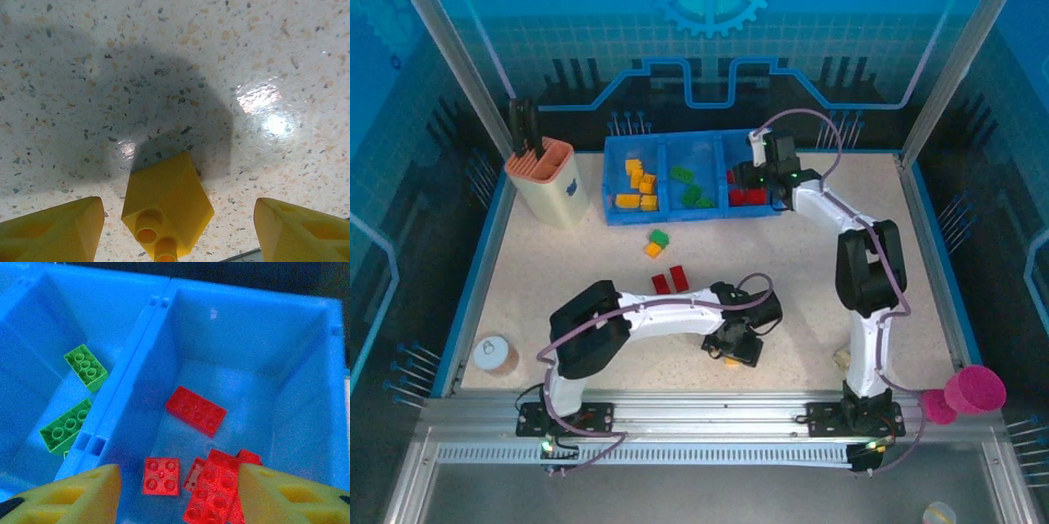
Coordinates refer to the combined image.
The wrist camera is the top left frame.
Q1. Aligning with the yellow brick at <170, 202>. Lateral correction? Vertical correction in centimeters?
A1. left: 0; up: 1

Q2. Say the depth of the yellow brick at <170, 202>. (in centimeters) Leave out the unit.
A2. 8

